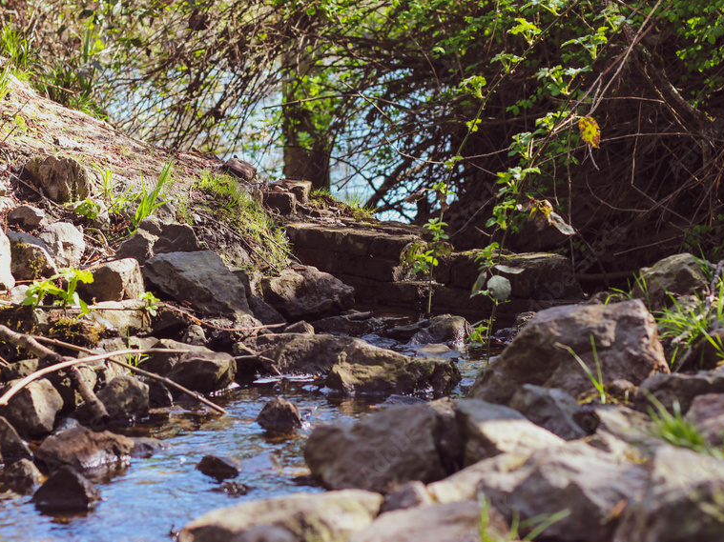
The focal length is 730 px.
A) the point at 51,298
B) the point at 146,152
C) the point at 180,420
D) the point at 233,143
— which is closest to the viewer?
the point at 180,420

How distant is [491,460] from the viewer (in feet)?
7.39

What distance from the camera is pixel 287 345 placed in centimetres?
468

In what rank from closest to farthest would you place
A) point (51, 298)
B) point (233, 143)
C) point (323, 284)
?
point (51, 298)
point (323, 284)
point (233, 143)

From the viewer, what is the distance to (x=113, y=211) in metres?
5.94

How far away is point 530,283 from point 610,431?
4.44m

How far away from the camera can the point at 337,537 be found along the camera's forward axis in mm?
1952

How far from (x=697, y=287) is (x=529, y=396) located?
1.74 m

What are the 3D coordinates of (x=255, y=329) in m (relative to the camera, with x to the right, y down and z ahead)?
(-0.73, 0.40, 4.99)

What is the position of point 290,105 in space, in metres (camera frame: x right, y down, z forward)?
(-0.88, -2.03, 8.89)

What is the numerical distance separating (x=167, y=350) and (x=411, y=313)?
3133 mm

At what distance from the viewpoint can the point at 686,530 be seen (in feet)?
5.08

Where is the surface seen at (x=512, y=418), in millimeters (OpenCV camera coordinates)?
(514, 505, 2514)

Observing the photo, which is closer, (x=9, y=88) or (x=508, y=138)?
(x=9, y=88)

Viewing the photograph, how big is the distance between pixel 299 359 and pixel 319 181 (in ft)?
18.2

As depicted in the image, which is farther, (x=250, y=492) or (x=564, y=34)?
(x=564, y=34)

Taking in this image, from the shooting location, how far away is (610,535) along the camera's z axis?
6.07ft

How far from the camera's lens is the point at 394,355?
4379 mm

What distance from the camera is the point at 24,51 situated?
7580 mm

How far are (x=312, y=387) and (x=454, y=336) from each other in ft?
5.31

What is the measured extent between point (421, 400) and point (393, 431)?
4.88ft

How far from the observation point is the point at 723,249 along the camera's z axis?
247 inches
